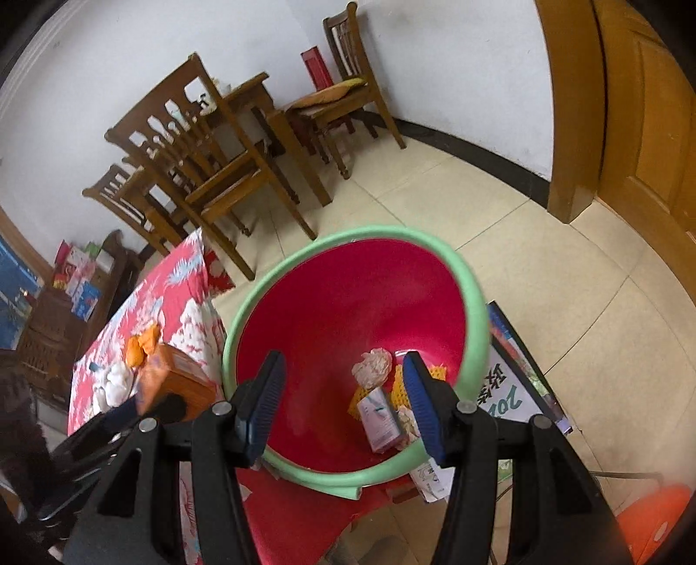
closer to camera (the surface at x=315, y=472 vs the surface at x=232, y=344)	surface at x=315, y=472
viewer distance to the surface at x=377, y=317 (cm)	38
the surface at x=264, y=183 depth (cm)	95
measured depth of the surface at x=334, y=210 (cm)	128
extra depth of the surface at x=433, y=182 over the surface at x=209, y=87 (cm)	52
